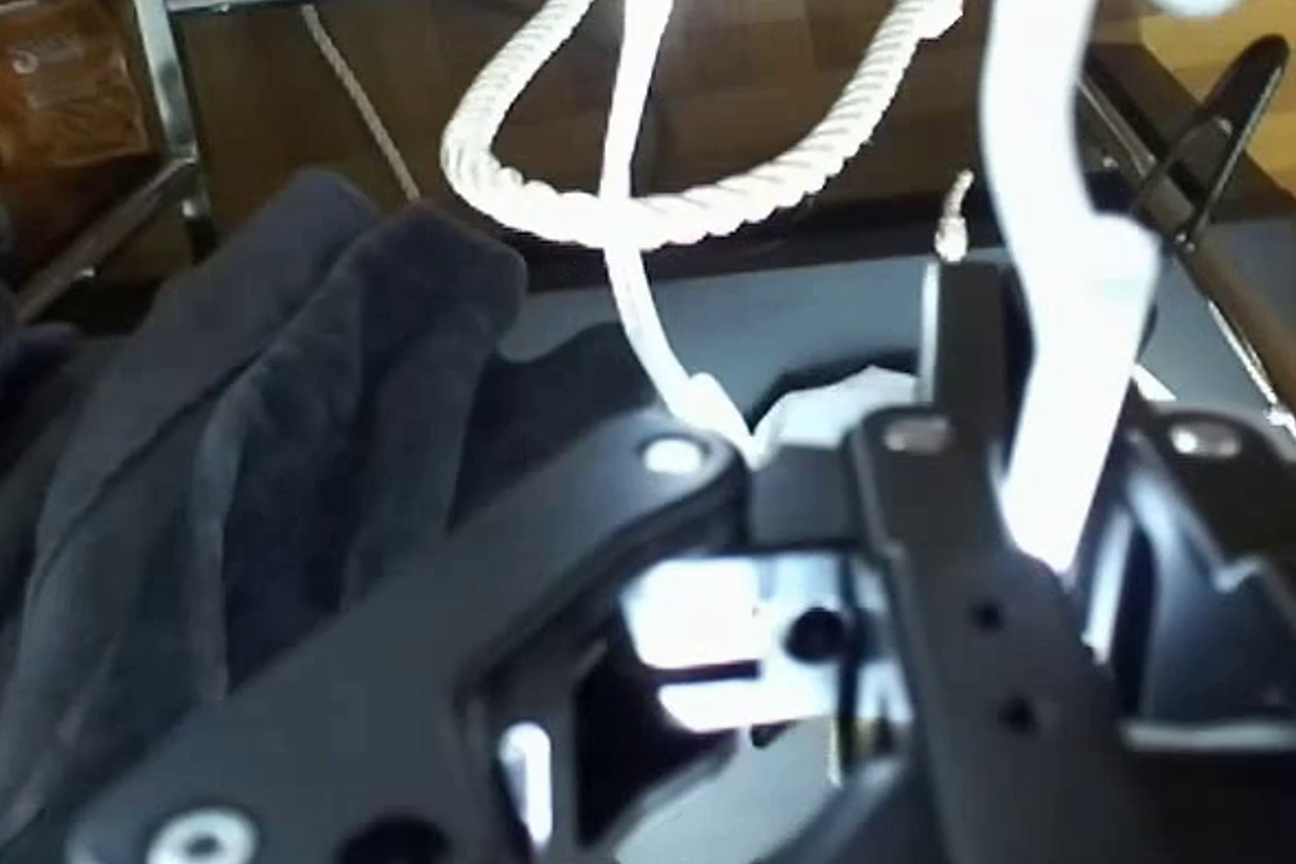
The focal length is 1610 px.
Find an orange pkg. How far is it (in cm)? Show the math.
Location: (33, 51)
Opposite edges: (18, 1), (69, 167)
Size in pixels = √((69 − 18)² + (167 − 1)²) = 174 px
True size ≈ 15.0 cm
Depth = focal length × true size / size in pixels = 1610 × 15.0 / 174 = 138.8 cm
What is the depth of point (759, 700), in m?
0.110
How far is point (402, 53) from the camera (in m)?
1.384
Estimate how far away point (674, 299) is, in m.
0.972
